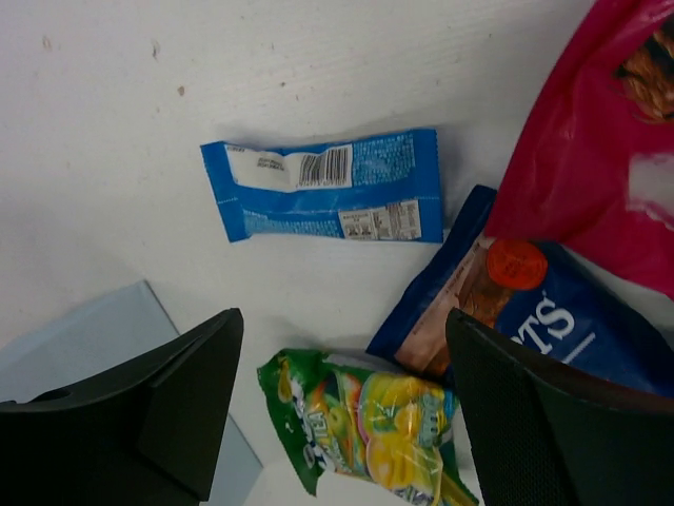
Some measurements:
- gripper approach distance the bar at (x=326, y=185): 9.1 centimetres.
